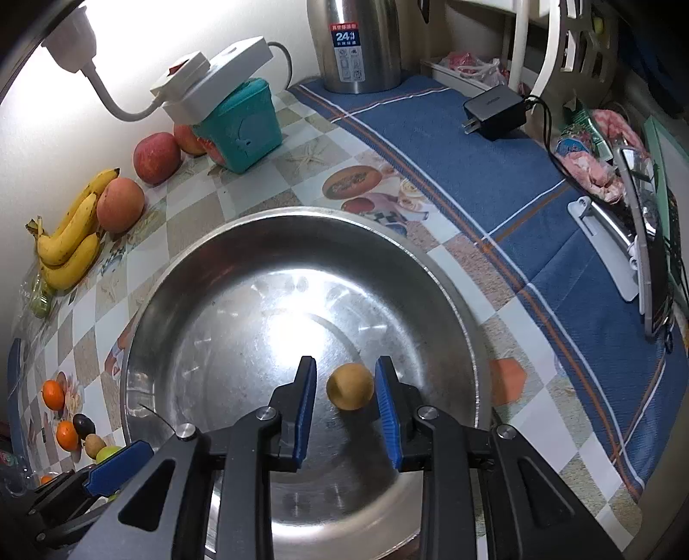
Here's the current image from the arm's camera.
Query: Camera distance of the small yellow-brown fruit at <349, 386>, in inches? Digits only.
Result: 4.9
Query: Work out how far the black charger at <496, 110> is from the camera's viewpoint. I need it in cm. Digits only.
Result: 19.1
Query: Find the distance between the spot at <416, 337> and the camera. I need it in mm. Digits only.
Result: 149
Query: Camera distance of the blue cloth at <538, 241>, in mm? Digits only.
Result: 167
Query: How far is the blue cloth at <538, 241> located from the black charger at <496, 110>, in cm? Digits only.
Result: 15.1
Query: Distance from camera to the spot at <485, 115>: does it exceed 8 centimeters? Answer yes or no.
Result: yes
